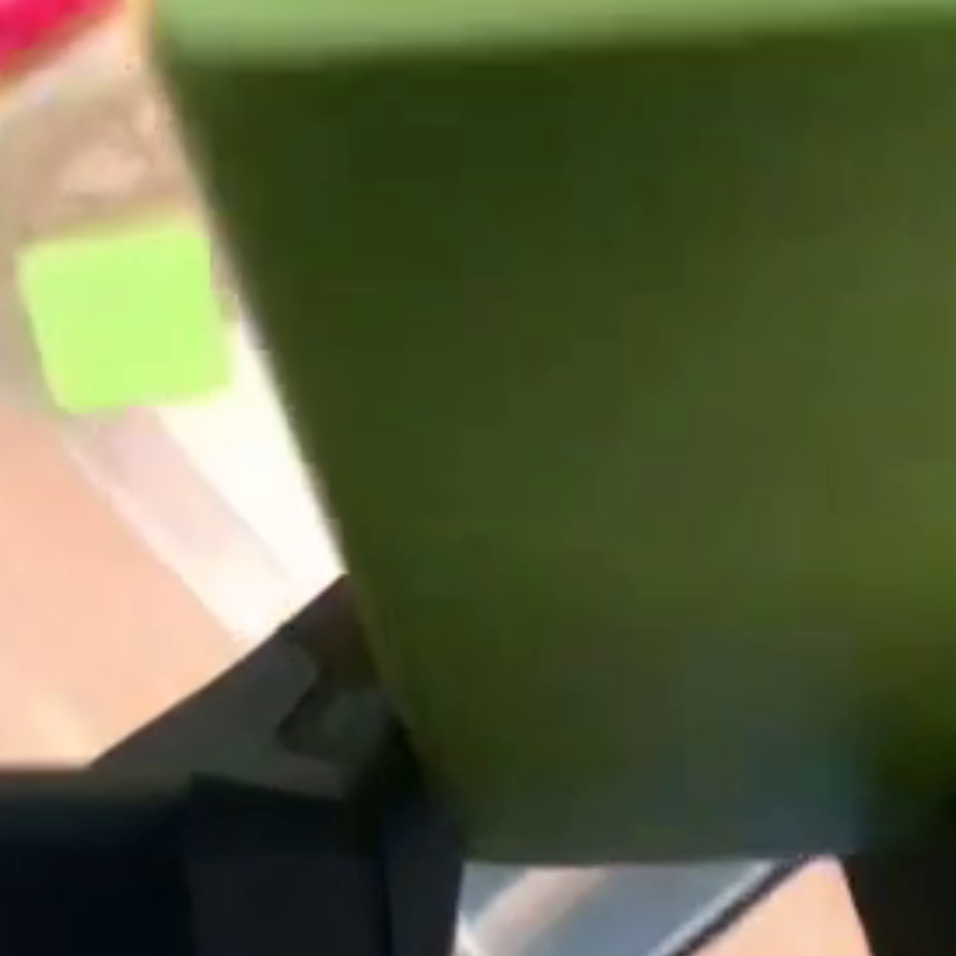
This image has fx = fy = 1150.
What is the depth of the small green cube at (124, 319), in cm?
19.4
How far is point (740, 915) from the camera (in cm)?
31.4
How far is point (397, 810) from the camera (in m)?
0.07
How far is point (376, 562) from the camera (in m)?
0.06
